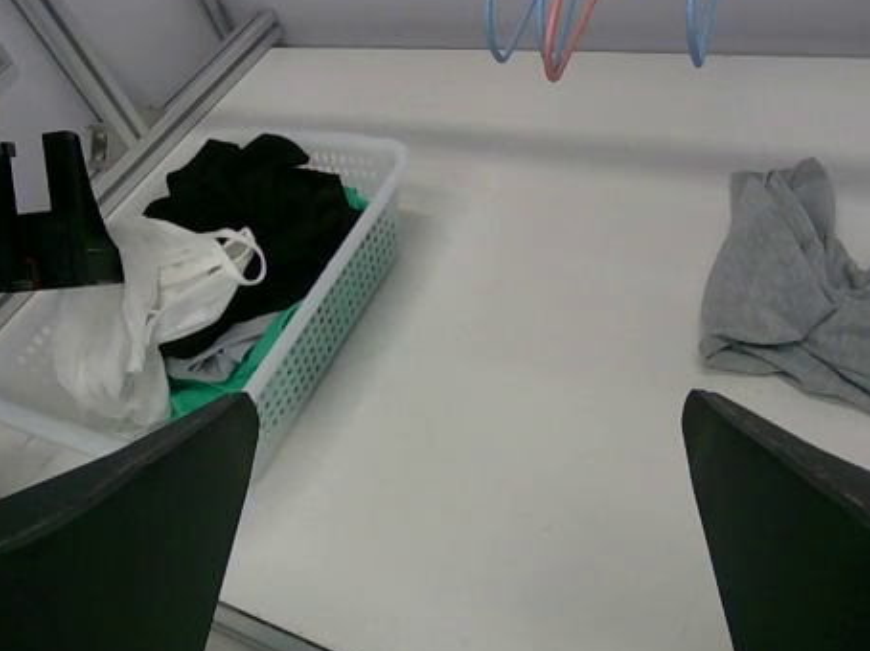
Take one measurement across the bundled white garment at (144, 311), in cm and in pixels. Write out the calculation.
Real size ≈ 15.6 cm
Edge pixels: (81, 405), (197, 234)
Size in pixels = √((197 − 81)² + (405 − 234)²) = 207 px
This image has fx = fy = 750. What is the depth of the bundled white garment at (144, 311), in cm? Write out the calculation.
Depth = focal length × real size ÷ size in pixels = 750 × 15.6 ÷ 207 = 56.5 cm
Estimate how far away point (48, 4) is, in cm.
79.2
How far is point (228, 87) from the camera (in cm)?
103.7
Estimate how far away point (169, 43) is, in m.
1.053
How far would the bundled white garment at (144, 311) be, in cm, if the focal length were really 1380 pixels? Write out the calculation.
Depth = focal length × real size ÷ size in pixels = 1380 × 15.6 ÷ 207 = 104.0 cm
